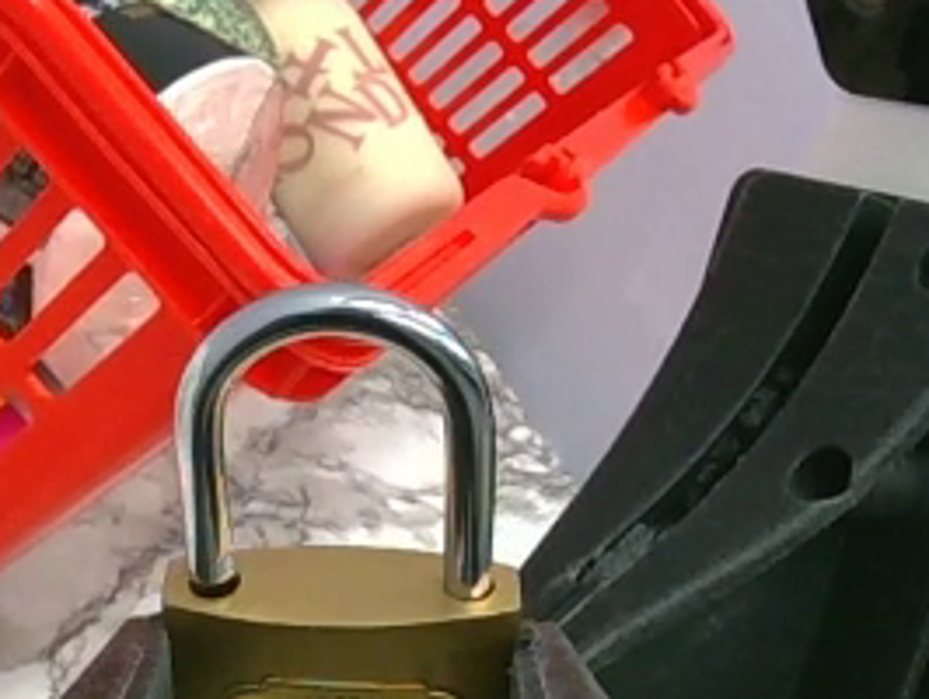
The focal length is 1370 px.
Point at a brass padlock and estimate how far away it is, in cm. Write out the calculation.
Position in the image: (344, 672)
Edges: (186, 557), (490, 557)
Apparent size = 490 − 186 = 304 px
Actual size ≈ 3.1 cm
Distance = focal length × actual size / apparent size = 1370 × 3.1 / 304 = 14.0 cm
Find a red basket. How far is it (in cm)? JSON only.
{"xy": [546, 33], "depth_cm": 63.0}
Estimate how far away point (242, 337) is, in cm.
12.7
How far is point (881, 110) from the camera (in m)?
0.219
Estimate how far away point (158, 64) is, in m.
0.329
